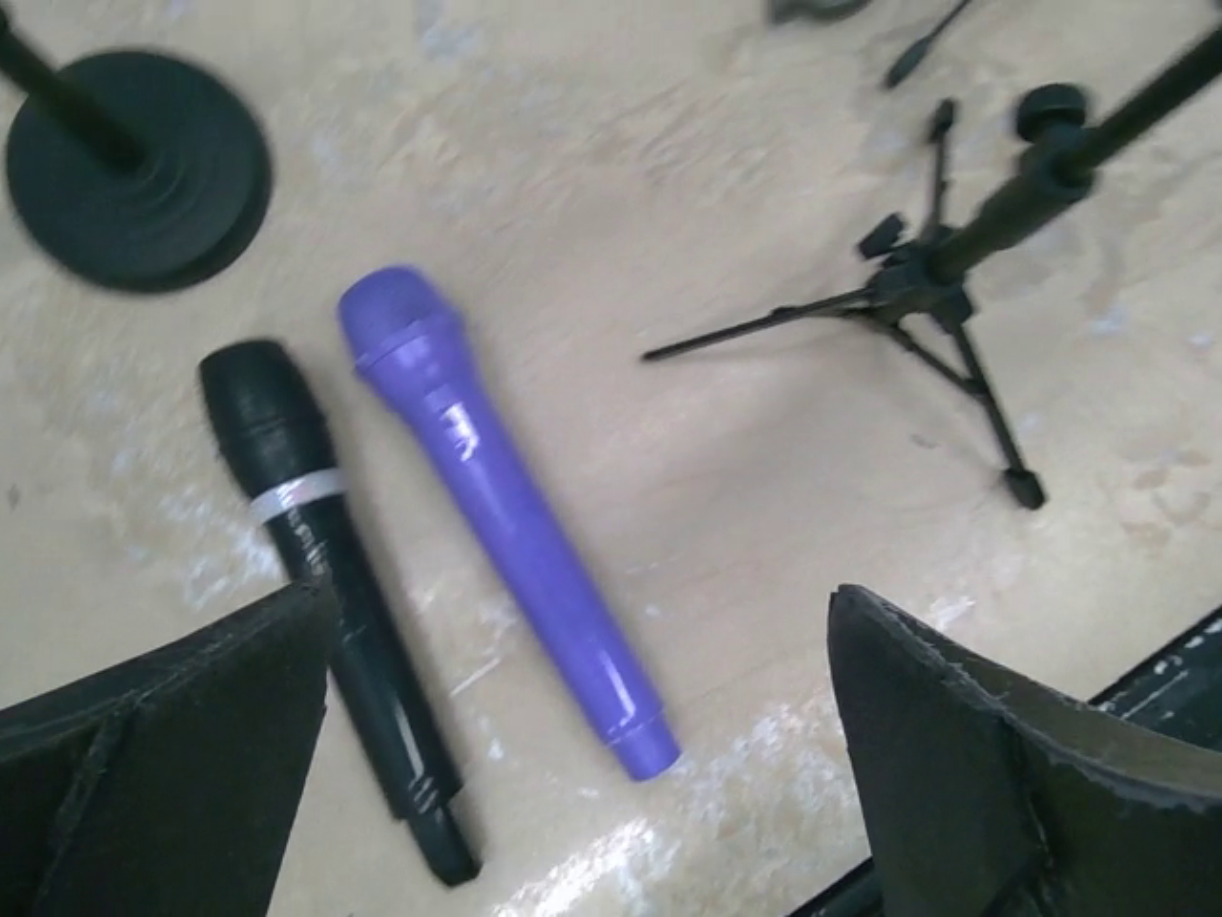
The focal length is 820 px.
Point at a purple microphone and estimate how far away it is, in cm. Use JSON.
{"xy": [398, 316], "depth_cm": 32.3}
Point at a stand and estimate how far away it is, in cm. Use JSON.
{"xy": [140, 161], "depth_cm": 34.7}
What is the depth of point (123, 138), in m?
0.334
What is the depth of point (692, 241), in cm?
38.2
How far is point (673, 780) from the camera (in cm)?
35.7
